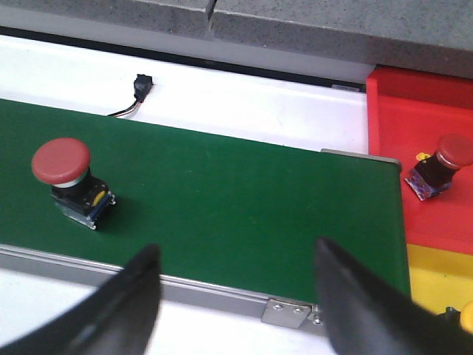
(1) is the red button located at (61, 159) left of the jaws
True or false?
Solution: True.
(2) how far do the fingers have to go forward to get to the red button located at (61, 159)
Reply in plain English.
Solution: To be level with the red button located at (61, 159), the gripper must still advance 137 mm.
